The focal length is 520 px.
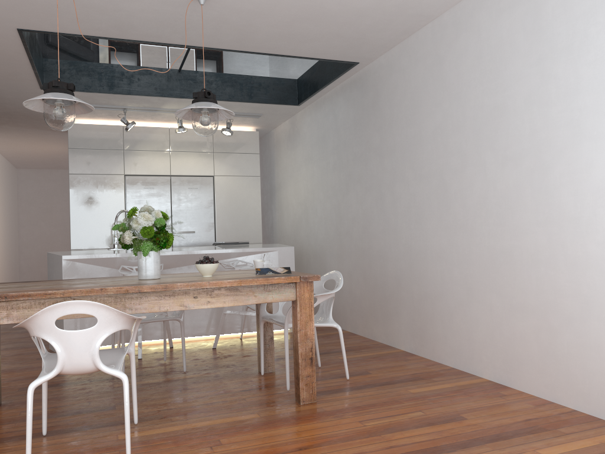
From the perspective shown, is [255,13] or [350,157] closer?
[255,13]

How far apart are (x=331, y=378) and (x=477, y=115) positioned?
1982 millimetres

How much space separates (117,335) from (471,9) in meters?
3.89

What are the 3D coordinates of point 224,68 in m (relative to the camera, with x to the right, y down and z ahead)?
(-0.83, -1.70, 5.63)

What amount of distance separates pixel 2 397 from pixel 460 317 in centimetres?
305

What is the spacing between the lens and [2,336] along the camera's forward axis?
567cm

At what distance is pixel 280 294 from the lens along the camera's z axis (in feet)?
9.75

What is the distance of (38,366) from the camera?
13.7 feet

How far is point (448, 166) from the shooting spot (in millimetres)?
3696

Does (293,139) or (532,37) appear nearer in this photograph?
(532,37)

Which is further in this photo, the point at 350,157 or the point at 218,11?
the point at 350,157

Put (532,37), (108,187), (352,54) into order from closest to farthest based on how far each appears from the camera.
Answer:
(532,37)
(352,54)
(108,187)

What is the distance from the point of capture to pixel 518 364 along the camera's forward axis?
312 centimetres

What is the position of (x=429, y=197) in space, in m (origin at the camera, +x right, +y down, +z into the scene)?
(0.95, -0.22, 3.92)

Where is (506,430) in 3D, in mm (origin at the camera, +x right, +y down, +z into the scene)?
(970, 967, 2497)

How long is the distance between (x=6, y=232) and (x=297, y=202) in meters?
5.57

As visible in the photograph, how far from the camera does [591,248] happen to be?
2635 mm

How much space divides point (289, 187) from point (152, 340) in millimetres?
2779

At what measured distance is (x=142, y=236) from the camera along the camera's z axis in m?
3.09

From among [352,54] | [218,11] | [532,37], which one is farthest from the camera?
[352,54]

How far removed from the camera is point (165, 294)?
2.75 metres

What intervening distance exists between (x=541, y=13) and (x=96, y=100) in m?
4.46

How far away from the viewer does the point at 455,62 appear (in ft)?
11.8
